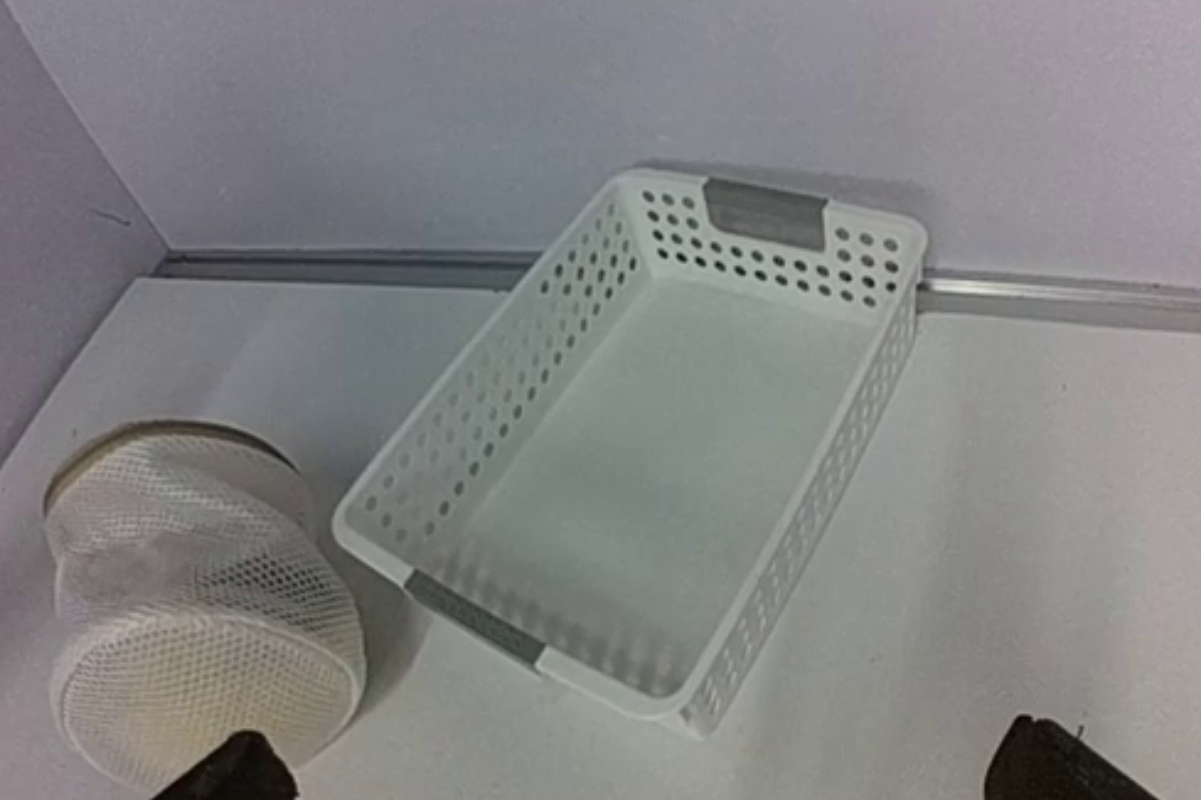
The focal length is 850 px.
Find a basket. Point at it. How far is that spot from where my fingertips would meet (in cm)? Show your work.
Where the fingertips would meet: pixel (647, 784), depth ≈ 9.4 cm
Basket: pixel (614, 483), depth ≈ 47.9 cm
Ahead = object depth − fingertip depth = 47.9 − 9.4 = 38.5 cm
Right of the fingertips ≈ -1.7 cm
Down from the fingertips ≈ 1.8 cm
Total distance = √(ahead² + right² + down²) = √(38.5² + (-1.7)² + 1.8²) = 38.6 cm
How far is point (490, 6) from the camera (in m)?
0.498
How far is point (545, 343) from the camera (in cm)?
50.8
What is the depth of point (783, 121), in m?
0.499
